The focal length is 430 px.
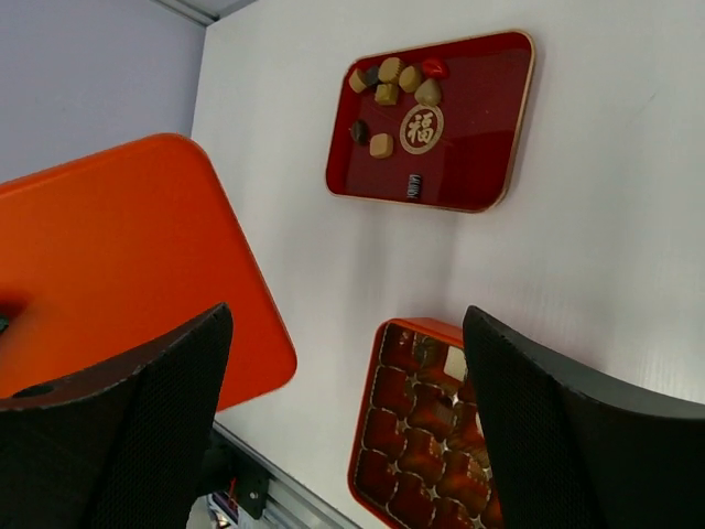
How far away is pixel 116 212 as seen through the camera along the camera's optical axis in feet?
0.733

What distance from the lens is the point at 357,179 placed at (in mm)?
521

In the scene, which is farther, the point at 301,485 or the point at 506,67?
the point at 301,485

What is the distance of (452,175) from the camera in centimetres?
43.2

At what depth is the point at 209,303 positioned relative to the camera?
257 millimetres

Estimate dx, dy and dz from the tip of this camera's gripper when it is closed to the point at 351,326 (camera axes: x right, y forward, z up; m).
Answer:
(0.000, 0.360, -0.056)

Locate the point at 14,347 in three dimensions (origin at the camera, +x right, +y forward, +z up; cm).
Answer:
(-18.9, 23.8, -4.7)

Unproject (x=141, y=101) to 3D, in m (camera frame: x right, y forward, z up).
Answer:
(-0.395, 0.794, 0.301)

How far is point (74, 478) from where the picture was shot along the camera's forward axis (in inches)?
2.56

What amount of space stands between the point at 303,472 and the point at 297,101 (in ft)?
1.647

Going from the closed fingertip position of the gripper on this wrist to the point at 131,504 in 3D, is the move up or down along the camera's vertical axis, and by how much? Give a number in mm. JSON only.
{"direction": "down", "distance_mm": 28}

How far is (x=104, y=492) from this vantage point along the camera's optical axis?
0.238 ft

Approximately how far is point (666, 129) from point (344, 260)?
0.336 m

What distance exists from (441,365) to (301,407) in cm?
24.1

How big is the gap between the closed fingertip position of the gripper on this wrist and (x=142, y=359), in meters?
0.070

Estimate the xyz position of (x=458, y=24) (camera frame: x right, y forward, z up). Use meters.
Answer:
(0.108, 0.440, 0.246)

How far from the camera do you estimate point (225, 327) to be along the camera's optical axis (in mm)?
139

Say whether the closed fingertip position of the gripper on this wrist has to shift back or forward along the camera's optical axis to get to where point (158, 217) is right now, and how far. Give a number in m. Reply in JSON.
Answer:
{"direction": "forward", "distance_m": 0.078}

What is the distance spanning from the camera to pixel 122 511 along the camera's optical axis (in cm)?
8.0

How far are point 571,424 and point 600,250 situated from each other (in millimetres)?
306

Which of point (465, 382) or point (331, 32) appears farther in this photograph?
point (331, 32)

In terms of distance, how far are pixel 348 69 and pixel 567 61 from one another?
250mm

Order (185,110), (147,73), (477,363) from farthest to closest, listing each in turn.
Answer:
(185,110) → (147,73) → (477,363)

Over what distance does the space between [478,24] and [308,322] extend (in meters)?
0.388

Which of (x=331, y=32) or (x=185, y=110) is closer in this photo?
(x=331, y=32)

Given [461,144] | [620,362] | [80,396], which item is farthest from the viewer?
[461,144]

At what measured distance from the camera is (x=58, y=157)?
71.4 centimetres
